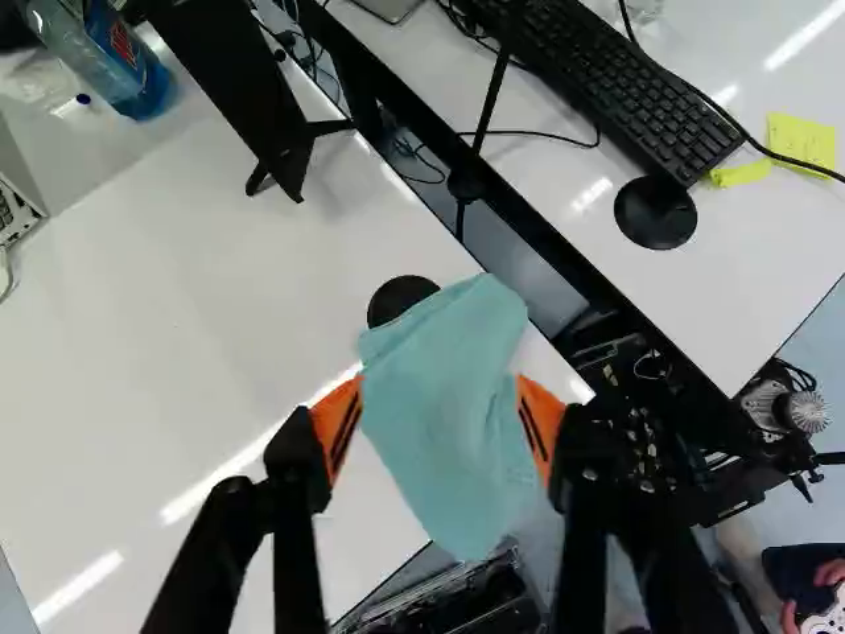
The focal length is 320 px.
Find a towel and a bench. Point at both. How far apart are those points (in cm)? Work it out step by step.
Towel: at (450, 410), depth ≈ 28.7 cm
Bench: at (172, 330), depth ≈ 34.5 cm
Difference across the image ≈ 31.3 cm
Depth difference = 34.5 - 28.7 = 5.8 cm
Total distance = sqrt(difference across the image^2 + depth difference^2) = sqrt(31.3^2 + 5.8^2) = 31.8 cm
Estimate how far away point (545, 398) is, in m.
0.160
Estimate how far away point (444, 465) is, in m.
0.294
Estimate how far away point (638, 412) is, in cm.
88.1
